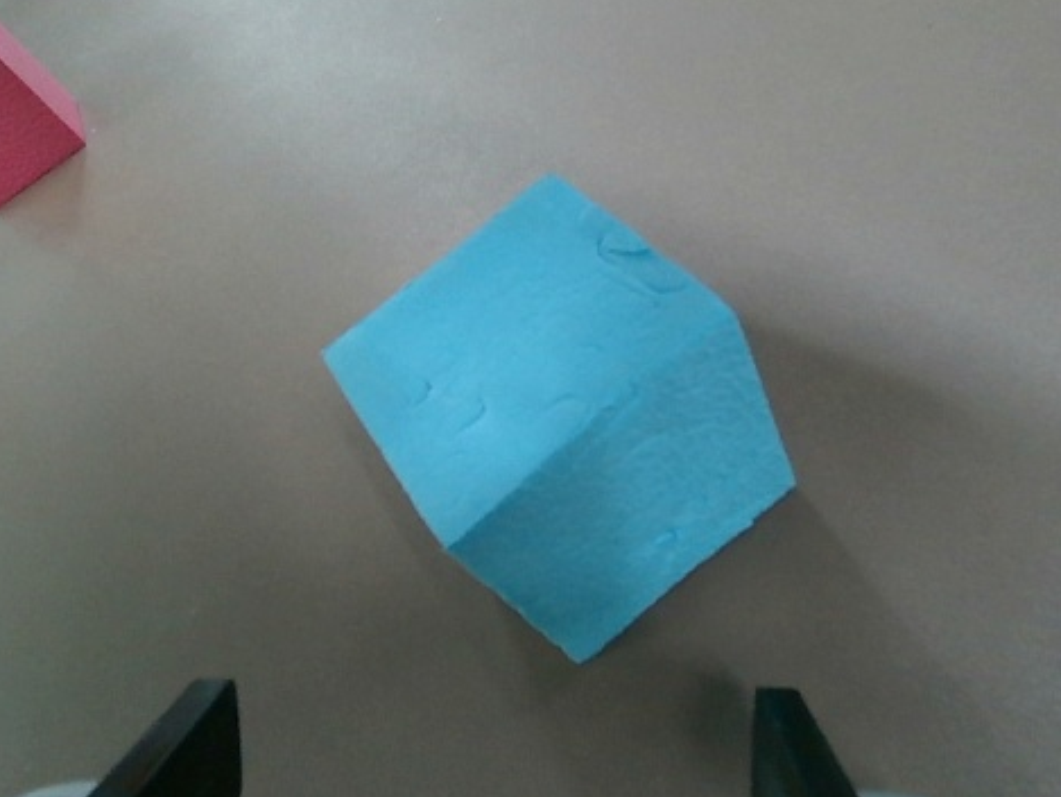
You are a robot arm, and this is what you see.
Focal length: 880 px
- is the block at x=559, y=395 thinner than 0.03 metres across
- no
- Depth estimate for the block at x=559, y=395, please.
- Around 14.6 centimetres.
